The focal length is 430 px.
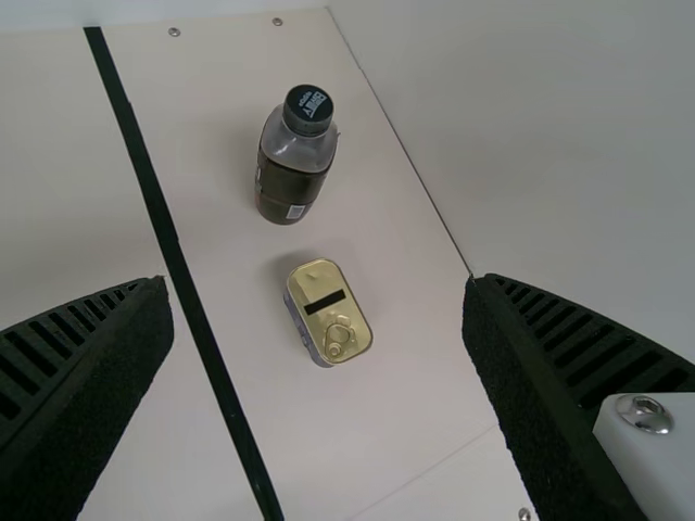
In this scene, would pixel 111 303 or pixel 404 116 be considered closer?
pixel 111 303

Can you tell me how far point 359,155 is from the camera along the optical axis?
1.779 feet

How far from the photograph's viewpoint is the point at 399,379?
0.451 metres

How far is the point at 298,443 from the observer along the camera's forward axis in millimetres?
401

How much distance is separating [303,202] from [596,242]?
27.2 centimetres

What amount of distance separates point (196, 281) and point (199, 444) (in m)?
0.153

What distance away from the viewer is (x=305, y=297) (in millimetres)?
407

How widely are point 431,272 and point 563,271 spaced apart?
0.145m

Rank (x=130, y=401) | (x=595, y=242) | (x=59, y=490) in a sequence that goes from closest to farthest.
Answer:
1. (x=59, y=490)
2. (x=130, y=401)
3. (x=595, y=242)

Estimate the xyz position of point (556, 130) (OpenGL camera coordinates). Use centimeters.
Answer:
(18.5, 11.5, -37.6)

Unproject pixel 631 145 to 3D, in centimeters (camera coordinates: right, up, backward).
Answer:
(22.0, 8.8, -32.7)

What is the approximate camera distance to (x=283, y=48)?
573 mm

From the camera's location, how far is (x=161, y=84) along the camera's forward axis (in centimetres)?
50.0

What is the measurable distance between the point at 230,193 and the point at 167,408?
0.229 meters

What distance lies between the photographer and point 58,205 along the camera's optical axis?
0.418 metres

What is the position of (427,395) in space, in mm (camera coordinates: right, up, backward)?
(84, -145, -453)

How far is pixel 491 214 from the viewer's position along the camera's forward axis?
47.3cm

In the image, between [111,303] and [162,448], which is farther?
[162,448]

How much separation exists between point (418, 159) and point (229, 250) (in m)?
0.266

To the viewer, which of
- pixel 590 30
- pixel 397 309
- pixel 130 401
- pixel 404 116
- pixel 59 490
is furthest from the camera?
pixel 404 116

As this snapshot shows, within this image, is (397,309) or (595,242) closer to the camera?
(595,242)

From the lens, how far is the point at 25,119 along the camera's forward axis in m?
0.440
